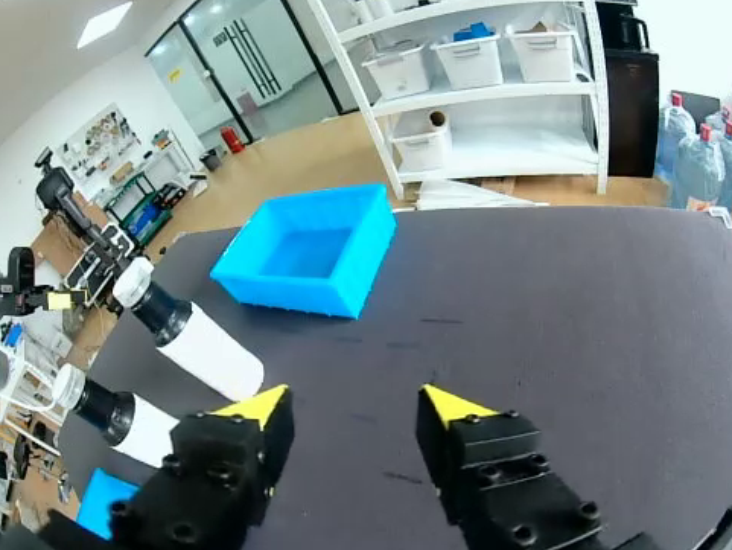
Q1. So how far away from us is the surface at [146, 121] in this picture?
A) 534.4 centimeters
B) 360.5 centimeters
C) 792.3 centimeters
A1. B

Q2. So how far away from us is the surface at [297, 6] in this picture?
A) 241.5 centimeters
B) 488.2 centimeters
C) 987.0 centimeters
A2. A

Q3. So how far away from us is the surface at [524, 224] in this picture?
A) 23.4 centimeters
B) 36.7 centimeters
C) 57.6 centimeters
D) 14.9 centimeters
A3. B

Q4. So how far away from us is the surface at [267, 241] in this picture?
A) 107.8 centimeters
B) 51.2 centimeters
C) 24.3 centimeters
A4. B

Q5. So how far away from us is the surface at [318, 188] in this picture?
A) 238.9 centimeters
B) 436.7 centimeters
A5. A

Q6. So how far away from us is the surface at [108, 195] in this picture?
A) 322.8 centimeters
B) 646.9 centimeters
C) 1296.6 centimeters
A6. A

